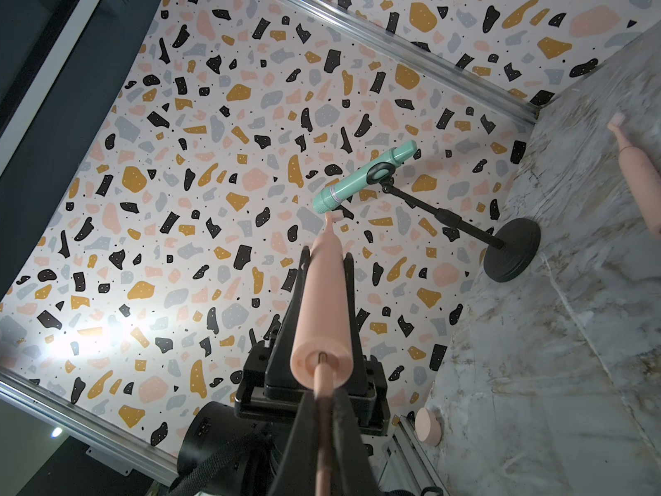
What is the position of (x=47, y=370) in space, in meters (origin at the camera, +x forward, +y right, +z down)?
(0.603, -0.626, 0.252)

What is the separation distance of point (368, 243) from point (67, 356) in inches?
28.25

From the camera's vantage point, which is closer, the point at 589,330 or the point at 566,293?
the point at 589,330

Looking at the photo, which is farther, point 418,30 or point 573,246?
point 418,30

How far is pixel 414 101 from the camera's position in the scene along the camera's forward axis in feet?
2.242

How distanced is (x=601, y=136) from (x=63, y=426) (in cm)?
109.2

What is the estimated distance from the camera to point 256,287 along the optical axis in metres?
0.647

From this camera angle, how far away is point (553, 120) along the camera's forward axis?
56.3 centimetres

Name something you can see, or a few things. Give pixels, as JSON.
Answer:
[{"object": "cable", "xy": [324, 434]}]

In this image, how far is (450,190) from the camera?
2.214ft

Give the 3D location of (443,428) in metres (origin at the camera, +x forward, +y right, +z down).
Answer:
(0.479, 0.192, 0.287)

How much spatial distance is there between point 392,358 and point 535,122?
0.618 m

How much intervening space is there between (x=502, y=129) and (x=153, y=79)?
86.8 centimetres

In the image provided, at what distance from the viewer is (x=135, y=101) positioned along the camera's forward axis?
0.676 m

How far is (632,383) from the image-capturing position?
0.260 meters

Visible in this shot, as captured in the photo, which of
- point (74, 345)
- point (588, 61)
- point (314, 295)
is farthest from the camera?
point (74, 345)

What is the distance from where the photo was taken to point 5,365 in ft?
1.967

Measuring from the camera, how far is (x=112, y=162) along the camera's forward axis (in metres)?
0.665
